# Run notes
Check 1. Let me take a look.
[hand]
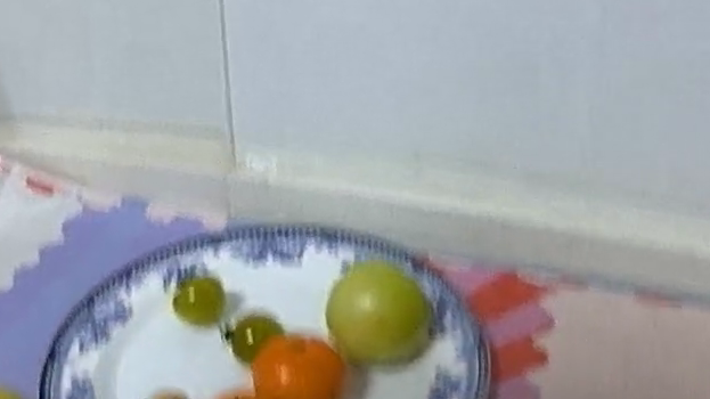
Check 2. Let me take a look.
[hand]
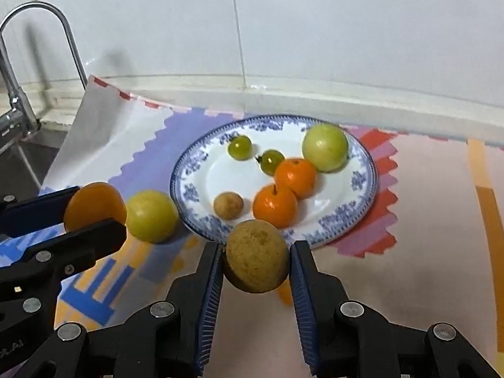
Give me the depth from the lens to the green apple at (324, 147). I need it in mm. about 312 mm
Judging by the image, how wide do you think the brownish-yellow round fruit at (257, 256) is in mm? about 24 mm
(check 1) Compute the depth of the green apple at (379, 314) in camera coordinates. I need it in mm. about 318 mm
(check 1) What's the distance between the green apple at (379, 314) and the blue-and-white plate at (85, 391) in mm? about 146 mm
